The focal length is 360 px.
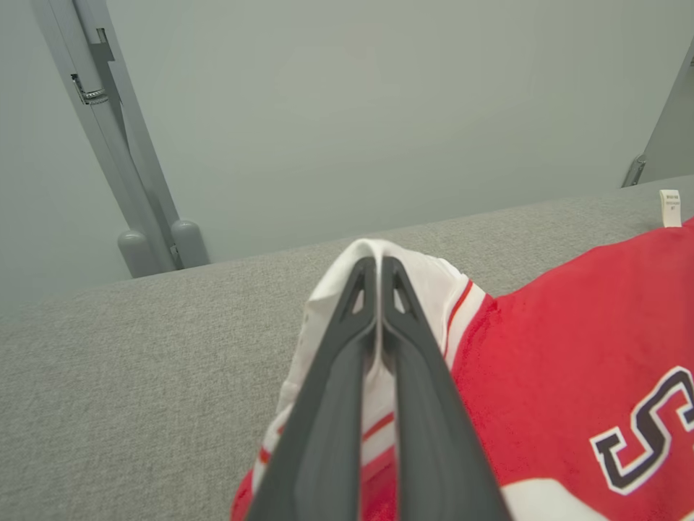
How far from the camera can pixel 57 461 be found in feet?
0.482

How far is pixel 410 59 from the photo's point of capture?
47.5cm

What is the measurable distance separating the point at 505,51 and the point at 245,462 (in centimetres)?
60.3

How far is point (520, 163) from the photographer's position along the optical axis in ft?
2.063

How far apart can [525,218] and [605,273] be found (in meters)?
0.093

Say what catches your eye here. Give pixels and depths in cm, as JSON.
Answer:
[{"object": "grey metal post", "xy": [121, 145], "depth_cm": 43.7}]

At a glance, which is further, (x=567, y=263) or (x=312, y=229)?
(x=312, y=229)

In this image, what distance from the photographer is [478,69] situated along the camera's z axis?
506 millimetres

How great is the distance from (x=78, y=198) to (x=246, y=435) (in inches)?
17.31

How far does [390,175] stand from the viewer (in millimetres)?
572

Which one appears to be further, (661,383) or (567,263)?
(567,263)

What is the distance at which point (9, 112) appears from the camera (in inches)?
14.72

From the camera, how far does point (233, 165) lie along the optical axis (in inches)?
19.46

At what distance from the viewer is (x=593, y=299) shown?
187 millimetres

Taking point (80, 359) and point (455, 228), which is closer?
point (80, 359)

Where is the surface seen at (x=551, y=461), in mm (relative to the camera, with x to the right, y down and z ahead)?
(76, 75, 125)

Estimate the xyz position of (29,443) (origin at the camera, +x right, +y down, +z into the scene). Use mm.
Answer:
(-137, 79, 154)

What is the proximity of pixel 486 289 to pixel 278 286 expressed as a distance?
13.1 centimetres
